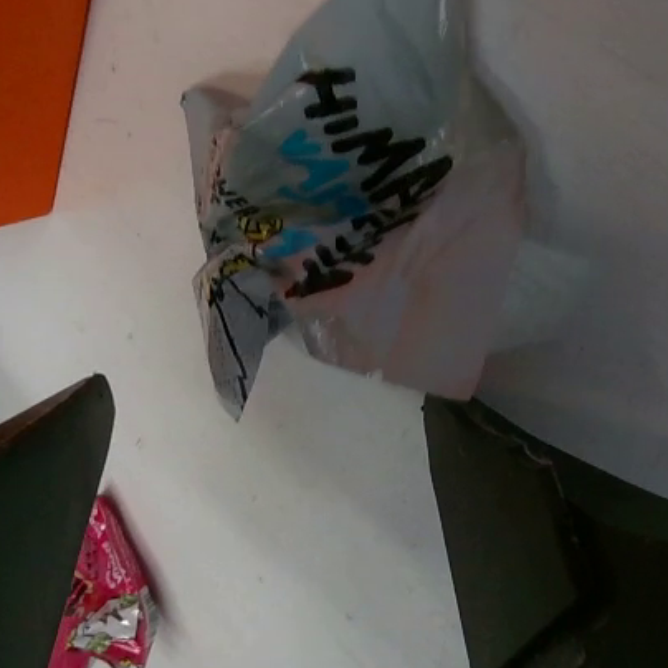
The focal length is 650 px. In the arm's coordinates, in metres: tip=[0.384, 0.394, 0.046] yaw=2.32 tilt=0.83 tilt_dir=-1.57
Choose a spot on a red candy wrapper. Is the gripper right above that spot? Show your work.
Red candy wrapper: pixel (109, 619)
Spot straight below the gripper: (334, 359)
Offset right in the image ≈ -0.099 m
Offset up in the image ≈ -0.142 m
Image right, in the arm's axes = (cos(yaw), sin(yaw)) = (cos(2.32), sin(2.32)) = (-0.681, 0.732)
Image up, in the arm's axes = (-sin(yaw), cos(yaw)) = (-0.732, -0.681)
Move = offset right × image right + offset up × image up = -0.099 × (-0.681, 0.732) + (-0.142) × (-0.732, -0.681) = (0.171, 0.024) m
New position = tip + move = (0.384, 0.394) + (0.171, 0.024) = (0.555, 0.418) m
Length of the move = √(0.171² + 0.024²) = 0.173 m
Lined up (within 0.02 m)? 0.173 ≥ 0.02, so no
